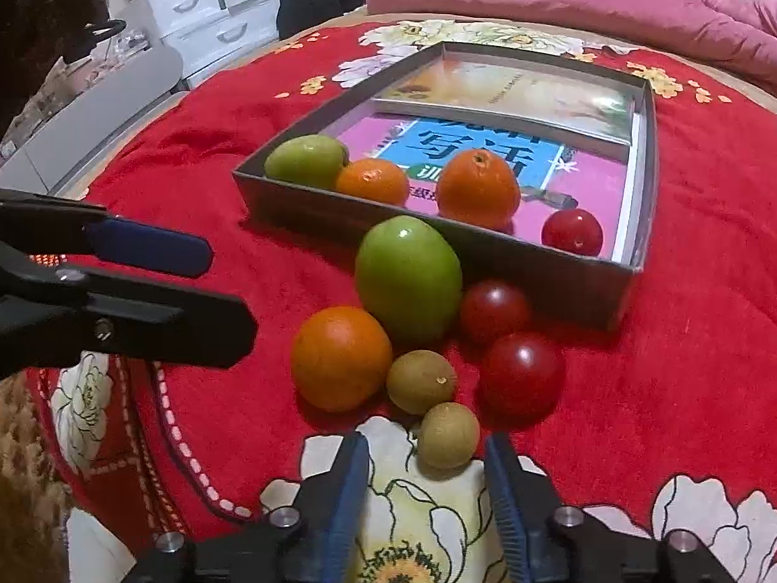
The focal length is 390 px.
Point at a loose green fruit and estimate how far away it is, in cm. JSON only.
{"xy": [408, 279], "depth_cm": 14.6}
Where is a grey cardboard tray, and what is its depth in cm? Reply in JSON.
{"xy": [550, 275], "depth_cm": 15.0}
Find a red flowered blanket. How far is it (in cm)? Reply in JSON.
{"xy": [719, 341], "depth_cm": 14.3}
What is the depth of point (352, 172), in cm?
18.4
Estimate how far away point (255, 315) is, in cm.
18.1
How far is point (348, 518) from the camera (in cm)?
8.6
